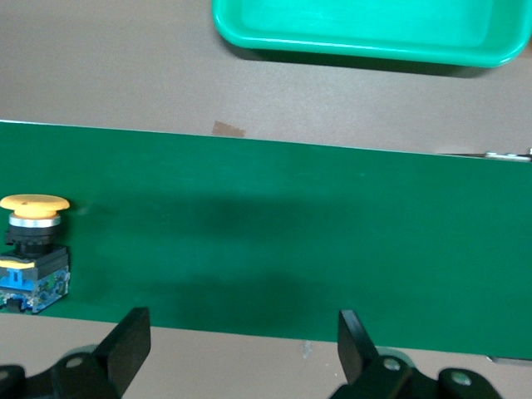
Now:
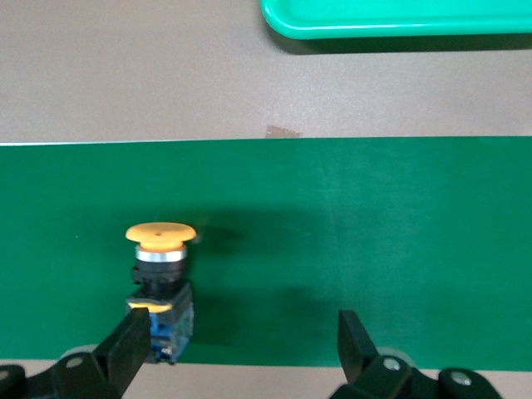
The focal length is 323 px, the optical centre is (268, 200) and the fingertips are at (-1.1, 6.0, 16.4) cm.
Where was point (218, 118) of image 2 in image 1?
[171, 110]
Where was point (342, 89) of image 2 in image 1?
[284, 94]
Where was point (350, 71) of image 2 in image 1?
[292, 79]
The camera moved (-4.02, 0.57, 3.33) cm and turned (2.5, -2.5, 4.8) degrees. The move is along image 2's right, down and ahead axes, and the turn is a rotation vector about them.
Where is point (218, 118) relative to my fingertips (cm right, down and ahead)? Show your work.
Match in image 1: (171, 110)
Lens distortion: small
Without the rotation = (171, 110) rotated by (-2.5, 2.5, -4.8) degrees = (181, 134)
Parallax in x = 181 − 218 = -37 px
Pixels from centre = 181 − 268 = -87 px
Depth = (focal length × move right − pixels from centre × move ahead) ÷ parallax = (323 × (-4.02) − (-87) × 3.33) ÷ (-37) = (-1298.46 − (-289.71)) ÷ (-37) = -1008.75 ÷ (-37) = 27.3 cm
Right of the camera = (x − centre x) × depth ÷ focal length = (218 − 268) × 27.3 ÷ 323 = -4.2 cm
Down from the camera = (y − centre y) × depth ÷ focal length = (118 − 200) × 27.3 ÷ 323 = -6.9 cm
Offset = (right, down, depth) − fingertips = (-4.2, -6.9, 27.3) − (-1.1, 6.0, 16.4) = (-3.1, -12.9, 10.9) cm
Between the fingers? no
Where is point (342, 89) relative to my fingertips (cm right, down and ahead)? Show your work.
Match in image 1: (284, 94)
Lens distortion: small
Without the rotation = (284, 94) rotated by (-2.5, 2.5, -4.8) degrees = (290, 108)
Parallax in x = 290 − 342 = -52 px
Pixels from centre = 290 − 268 = 22 px
Depth = (focal length × move right − pixels from centre × move ahead) ÷ parallax = (323 × (-4.02) − 22 × 3.33) ÷ (-52) = (-1298.46 − 73.26) ÷ (-52) = -1371.72 ÷ (-52) = 26.4 cm
Right of the camera = (x − centre x) × depth ÷ focal length = (342 − 268) × 26.4 ÷ 323 = 6.0 cm
Down from the camera = (y − centre y) × depth ÷ focal length = (89 − 200) × 26.4 ÷ 323 = -9.1 cm
Offset = (right, down, depth) − fingertips = (6.0, -9.1, 26.4) − (-1.1, 6.0, 16.4) = (7.1, -15.1, 10.0) cm
Between the fingers? no
